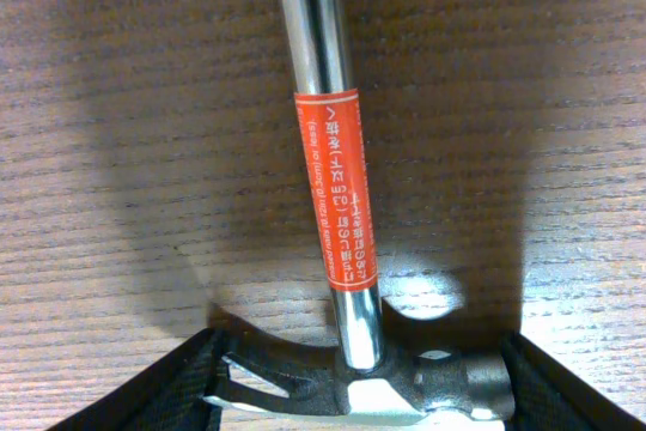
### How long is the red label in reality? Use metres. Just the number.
0.037

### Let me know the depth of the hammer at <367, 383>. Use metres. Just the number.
0.083

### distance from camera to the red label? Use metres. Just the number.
0.064

